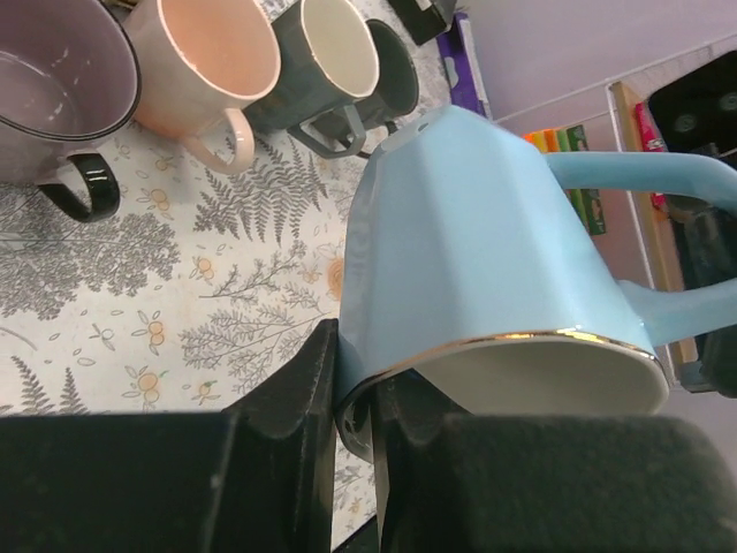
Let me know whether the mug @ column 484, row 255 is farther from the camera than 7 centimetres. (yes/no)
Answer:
Yes.
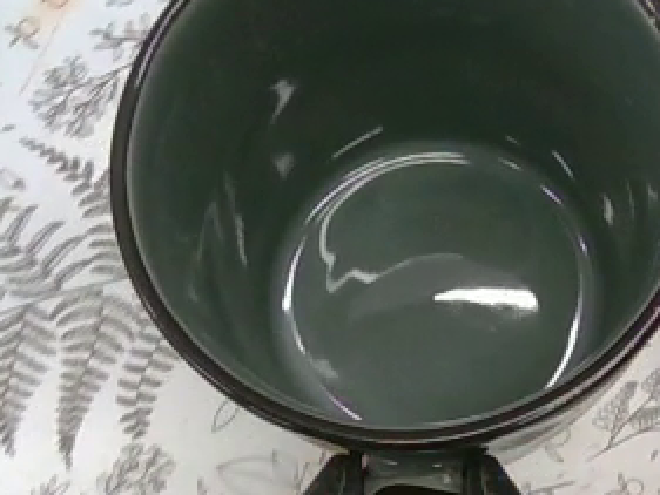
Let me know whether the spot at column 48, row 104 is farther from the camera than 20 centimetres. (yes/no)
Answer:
Yes.
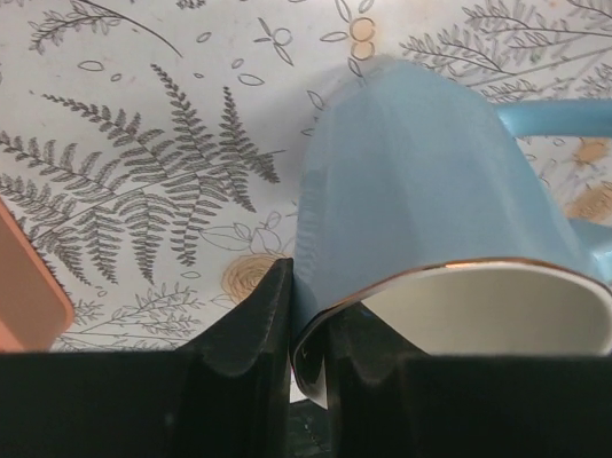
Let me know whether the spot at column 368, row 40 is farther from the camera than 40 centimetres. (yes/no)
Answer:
No.
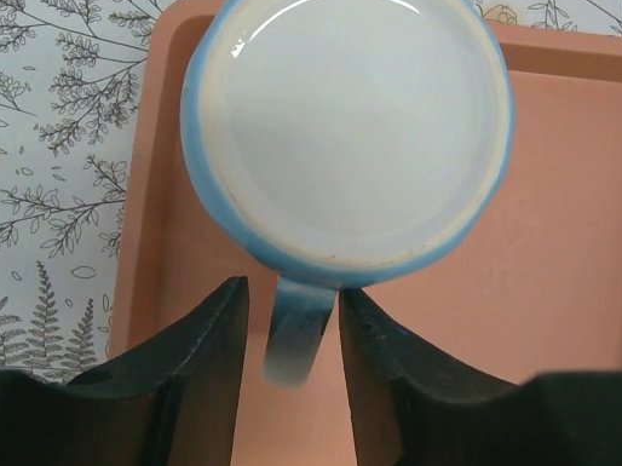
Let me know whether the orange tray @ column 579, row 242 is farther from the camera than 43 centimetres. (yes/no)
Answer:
No.
